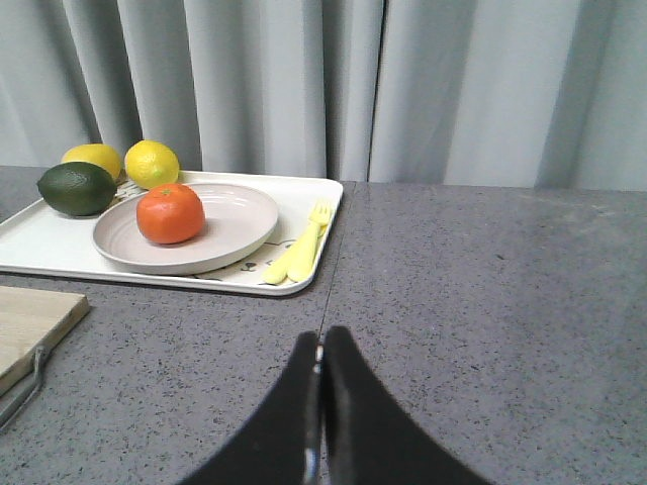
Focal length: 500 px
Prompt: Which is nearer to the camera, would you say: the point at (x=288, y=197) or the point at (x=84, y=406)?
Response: The point at (x=84, y=406).

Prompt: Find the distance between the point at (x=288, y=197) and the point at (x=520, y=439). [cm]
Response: ~41.5 cm.

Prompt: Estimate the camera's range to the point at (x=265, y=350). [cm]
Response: ~39.8 cm.

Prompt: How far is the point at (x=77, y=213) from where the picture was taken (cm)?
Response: ~60.1 cm.

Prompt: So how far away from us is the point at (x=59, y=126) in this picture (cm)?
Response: ~74.3 cm.

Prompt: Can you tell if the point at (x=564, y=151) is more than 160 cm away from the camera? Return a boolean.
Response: False

